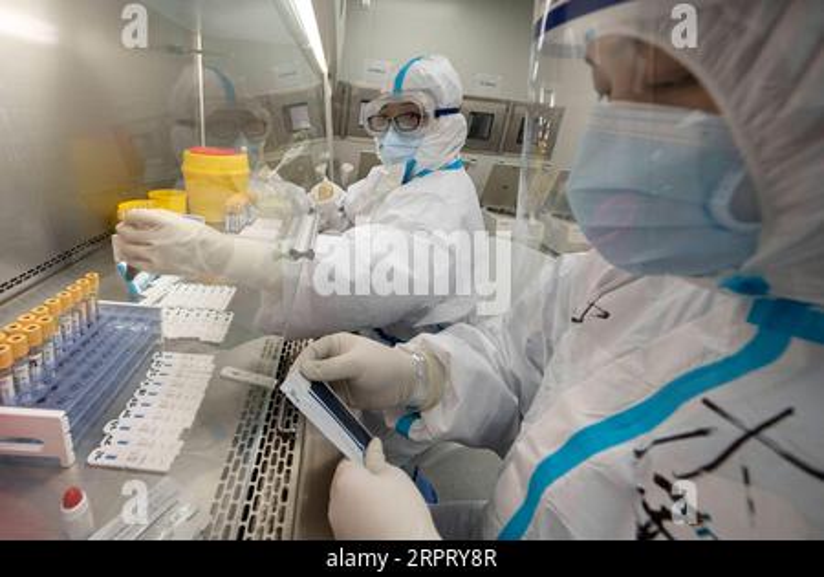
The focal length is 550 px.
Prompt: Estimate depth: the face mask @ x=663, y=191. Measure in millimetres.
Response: It's 451 mm away.

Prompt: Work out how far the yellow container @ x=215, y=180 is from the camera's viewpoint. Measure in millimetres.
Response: Around 1057 mm.

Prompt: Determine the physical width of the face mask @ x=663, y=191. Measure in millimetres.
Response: Around 170 mm across.

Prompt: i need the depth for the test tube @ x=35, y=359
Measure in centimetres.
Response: The camera is 58.6 cm from the test tube @ x=35, y=359.

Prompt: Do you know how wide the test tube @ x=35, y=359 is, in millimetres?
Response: Probably around 14 mm.

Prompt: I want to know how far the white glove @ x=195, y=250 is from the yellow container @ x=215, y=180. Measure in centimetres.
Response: Around 31.0 cm, point to point.

